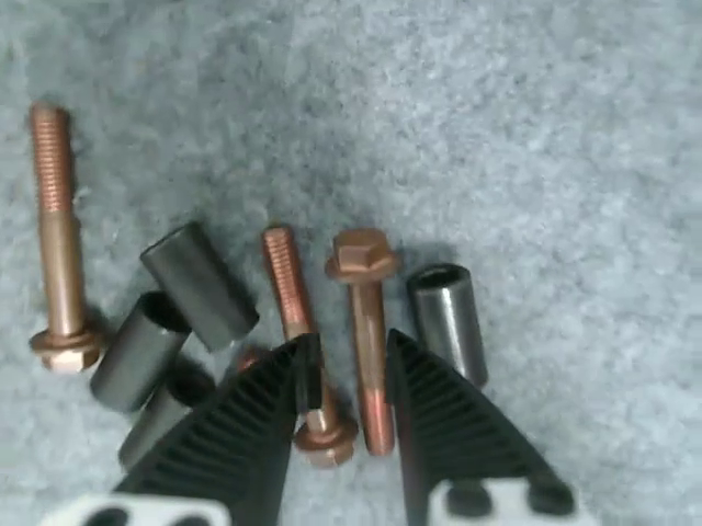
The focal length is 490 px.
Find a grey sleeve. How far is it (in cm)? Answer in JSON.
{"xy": [450, 320], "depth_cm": 13.4}
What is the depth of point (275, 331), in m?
0.155
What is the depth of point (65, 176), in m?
0.138
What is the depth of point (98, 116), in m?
0.137
